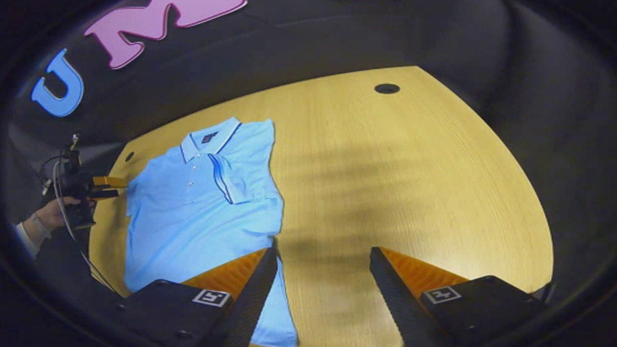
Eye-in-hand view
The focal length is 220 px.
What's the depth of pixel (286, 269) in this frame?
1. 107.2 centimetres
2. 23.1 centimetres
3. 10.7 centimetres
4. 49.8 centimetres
2. 23.1 centimetres

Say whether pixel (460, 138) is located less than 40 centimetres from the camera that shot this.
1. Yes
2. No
1. Yes

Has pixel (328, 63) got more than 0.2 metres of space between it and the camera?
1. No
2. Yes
2. Yes

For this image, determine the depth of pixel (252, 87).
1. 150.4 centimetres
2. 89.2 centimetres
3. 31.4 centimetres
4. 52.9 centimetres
4. 52.9 centimetres

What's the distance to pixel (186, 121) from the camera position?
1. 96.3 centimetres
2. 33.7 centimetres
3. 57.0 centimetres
3. 57.0 centimetres

